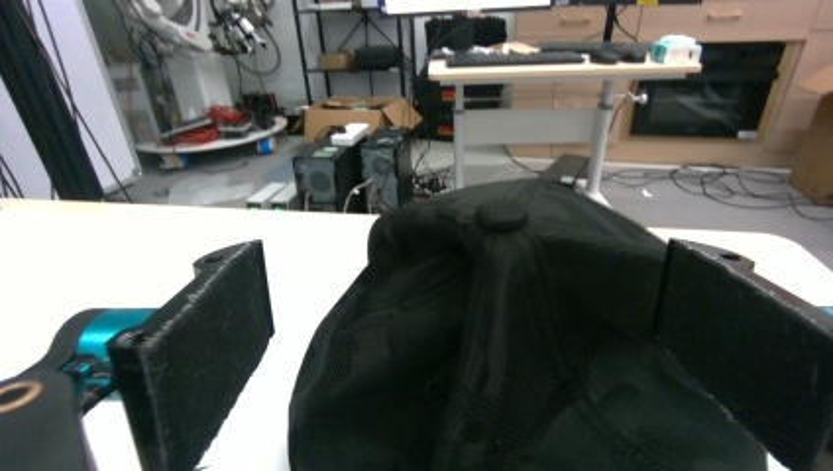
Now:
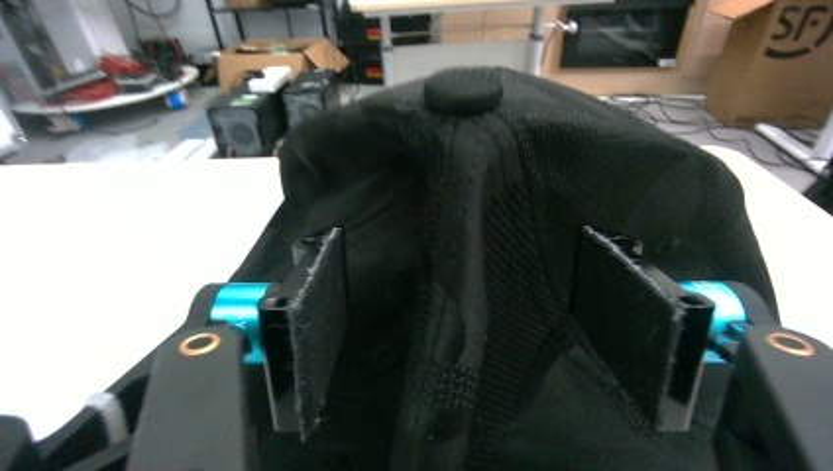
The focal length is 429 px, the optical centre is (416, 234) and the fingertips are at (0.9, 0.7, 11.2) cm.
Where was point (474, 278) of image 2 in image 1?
[498, 338]
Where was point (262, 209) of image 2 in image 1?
[336, 255]
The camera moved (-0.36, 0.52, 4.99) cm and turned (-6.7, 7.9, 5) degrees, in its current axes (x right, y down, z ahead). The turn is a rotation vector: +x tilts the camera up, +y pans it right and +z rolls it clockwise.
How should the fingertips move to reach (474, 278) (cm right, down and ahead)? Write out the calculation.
Same point in image 1: (498, 338)
Lens distortion: small
Without the rotation = (498, 338) rotated by (6.7, -7.9, -5) degrees = (443, 280)
Disparity in x = 443 − 474 = -31 px
Pixels from centre = 443 − 416 = 27 px
Depth = (focal length × move right − pixels from centre × move ahead) ÷ disparity = (429 × (-0.36) − 27 × 4.99) ÷ (-31) = (-154.44 − 134.73) ÷ (-31) = -289.17 ÷ (-31) = 9.3 cm
Right of the camera = (x − centre x) × depth ÷ focal length = (474 − 416) × 9.3 ÷ 429 = 1.3 cm
Down from the camera = (y − centre y) × depth ÷ focal length = (278 − 234) × 9.3 ÷ 429 = 1.0 cm
From the fingertips = (right, down, depth) − fingertips = (1.3, 1.0, 9.3) − (0.9, 0.7, 11.2) = (0.4, 0.3, -1.9) cm
Between the fingers? yes
